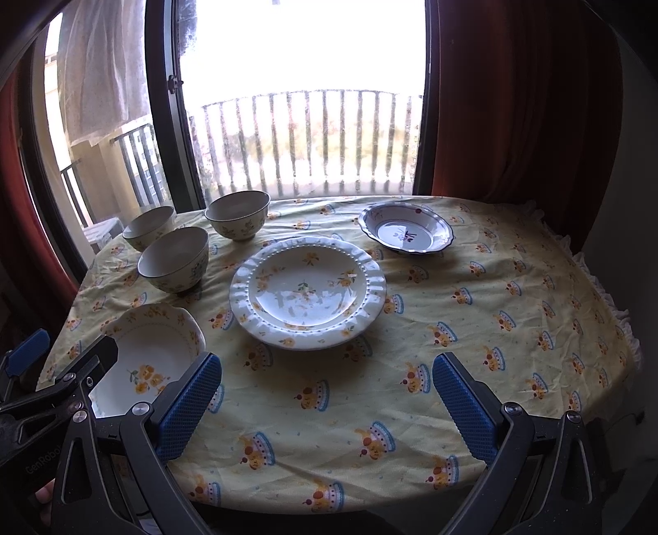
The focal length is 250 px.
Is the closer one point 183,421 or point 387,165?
point 183,421

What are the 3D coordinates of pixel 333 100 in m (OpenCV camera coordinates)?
(0.019, -0.531, 0.604)

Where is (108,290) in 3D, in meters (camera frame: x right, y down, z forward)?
(-0.436, 0.016, 0.367)

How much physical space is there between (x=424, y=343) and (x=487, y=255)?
26.0 centimetres

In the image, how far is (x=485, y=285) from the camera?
1.197 ft

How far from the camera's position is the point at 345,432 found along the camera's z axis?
0.220 m

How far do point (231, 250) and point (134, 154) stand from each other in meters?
2.395

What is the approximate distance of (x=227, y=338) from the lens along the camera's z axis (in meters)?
0.304

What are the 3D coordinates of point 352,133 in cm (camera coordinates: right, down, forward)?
(7.9, -45.6, 68.3)

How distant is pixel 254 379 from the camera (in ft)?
0.872

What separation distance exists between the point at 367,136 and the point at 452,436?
782 mm

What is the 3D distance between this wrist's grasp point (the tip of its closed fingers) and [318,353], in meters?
0.170

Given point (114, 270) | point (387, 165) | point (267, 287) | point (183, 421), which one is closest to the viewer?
point (183, 421)

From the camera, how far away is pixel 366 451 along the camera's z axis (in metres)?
0.204

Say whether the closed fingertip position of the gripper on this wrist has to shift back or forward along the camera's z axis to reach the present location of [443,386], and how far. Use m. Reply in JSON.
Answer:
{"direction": "back", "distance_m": 0.033}

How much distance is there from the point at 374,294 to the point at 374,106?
2.049 feet

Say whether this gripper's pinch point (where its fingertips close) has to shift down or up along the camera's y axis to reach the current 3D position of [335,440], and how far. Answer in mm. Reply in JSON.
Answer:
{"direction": "down", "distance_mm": 118}

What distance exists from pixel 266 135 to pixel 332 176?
25.4 centimetres

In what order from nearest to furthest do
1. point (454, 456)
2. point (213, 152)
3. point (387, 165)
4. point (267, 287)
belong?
point (454, 456), point (267, 287), point (213, 152), point (387, 165)

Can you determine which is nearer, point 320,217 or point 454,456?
point 454,456

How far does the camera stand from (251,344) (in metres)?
0.300

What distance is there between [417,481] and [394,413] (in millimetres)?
81

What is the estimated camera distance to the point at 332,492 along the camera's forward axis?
0.174 meters

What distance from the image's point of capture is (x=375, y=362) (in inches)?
11.01

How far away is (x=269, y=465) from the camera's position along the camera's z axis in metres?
0.194

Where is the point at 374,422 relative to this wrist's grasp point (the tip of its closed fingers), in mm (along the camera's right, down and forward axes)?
(47, 106, 98)
